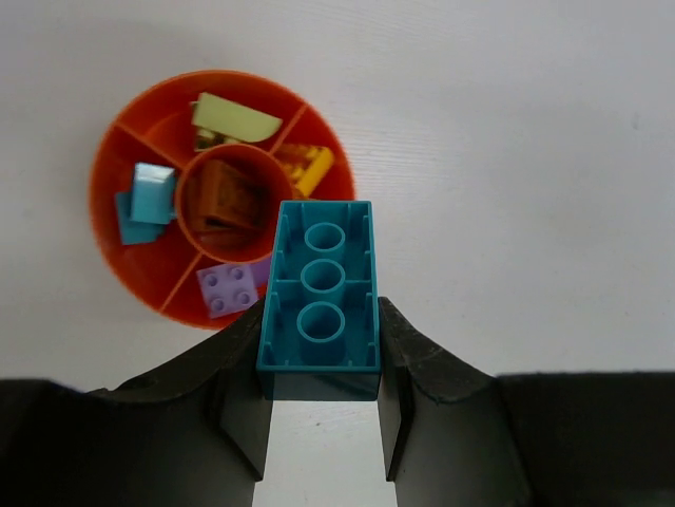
width of the cyan lego at (314,282) in scene: 33 millimetres
camera-to-purple brick at (228,285) distance: 257 millimetres
the cyan lego at (314,282) to the purple brick at (228,285) straight line: 142 millimetres
depth of the cyan lego at (314,282): 129 millimetres
